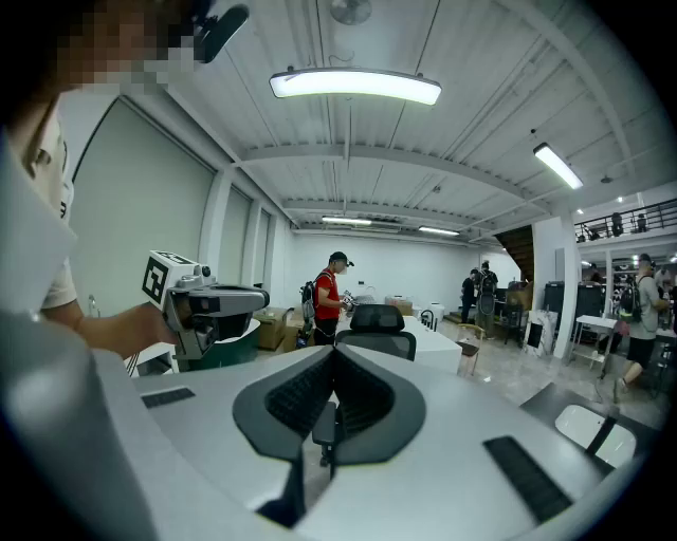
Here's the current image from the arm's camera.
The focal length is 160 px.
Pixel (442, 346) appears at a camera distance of 154 centimetres.
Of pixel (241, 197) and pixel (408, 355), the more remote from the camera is pixel (241, 197).
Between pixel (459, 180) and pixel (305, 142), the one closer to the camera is pixel (305, 142).
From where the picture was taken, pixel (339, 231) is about 448 centimetres away.
